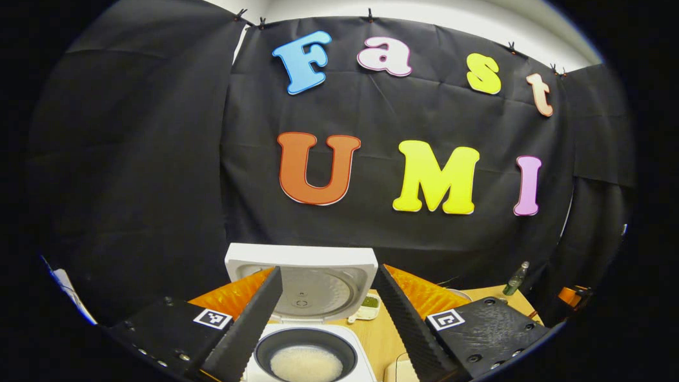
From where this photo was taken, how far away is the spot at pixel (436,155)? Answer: 67.4 centimeters
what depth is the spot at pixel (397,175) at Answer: 70.7 centimeters
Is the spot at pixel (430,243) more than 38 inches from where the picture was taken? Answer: no
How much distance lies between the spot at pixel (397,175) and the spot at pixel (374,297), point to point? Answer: 49.9 centimeters
